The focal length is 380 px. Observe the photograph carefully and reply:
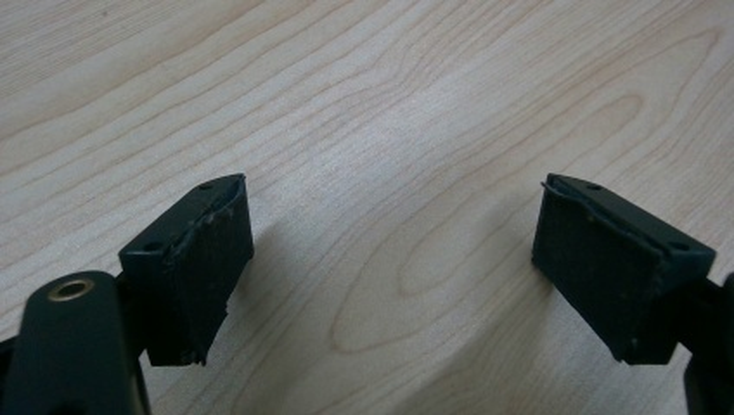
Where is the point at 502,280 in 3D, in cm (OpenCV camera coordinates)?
(3.6, 1.9, 9.8)

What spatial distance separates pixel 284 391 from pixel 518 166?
89mm

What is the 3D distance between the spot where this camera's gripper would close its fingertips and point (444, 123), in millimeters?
36

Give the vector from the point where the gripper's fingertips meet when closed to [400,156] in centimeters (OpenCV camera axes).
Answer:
(0.0, -2.2, 0.1)

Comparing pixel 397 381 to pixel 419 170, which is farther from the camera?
pixel 419 170

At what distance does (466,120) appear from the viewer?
0.391 feet

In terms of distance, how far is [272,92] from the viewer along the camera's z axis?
12.4cm

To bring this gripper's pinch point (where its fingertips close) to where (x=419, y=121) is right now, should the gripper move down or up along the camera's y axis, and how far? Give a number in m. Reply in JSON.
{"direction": "up", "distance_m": 0.034}

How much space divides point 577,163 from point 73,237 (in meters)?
0.147

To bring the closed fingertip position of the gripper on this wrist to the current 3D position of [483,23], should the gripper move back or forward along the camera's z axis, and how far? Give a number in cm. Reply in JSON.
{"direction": "forward", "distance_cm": 2.5}

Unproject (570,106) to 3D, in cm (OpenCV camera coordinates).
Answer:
(6.7, -3.3, 12.1)

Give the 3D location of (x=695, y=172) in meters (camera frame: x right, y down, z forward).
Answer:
(0.099, -0.010, 0.111)

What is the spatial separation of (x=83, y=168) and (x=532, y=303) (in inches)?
5.25

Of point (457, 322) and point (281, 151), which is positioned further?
point (281, 151)

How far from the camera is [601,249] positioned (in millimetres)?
72

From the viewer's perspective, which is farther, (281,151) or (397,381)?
(281,151)

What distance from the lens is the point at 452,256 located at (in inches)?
3.96

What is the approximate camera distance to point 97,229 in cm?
10.4

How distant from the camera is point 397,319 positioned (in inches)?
3.69

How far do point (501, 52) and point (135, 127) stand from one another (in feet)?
0.409

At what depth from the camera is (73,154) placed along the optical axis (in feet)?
0.372

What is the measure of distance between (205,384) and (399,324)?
0.048 m

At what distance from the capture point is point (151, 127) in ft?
0.386

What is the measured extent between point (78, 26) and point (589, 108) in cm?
18.2

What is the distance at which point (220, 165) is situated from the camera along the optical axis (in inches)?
4.42
